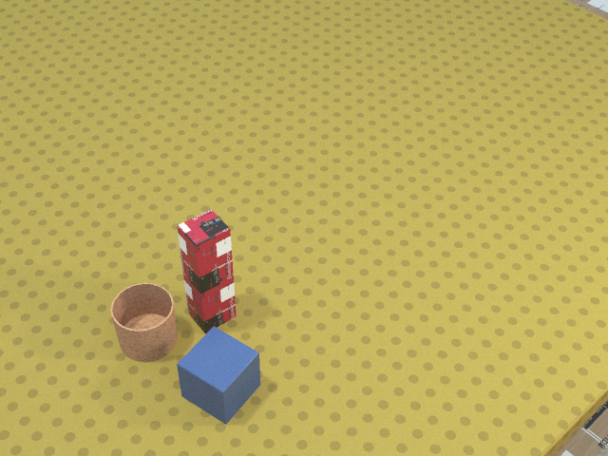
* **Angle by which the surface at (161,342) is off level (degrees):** 89
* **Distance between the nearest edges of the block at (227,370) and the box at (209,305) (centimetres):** 2.6
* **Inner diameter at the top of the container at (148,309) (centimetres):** 4.3
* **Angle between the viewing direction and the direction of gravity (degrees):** 44
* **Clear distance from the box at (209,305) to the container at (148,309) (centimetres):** 1.5
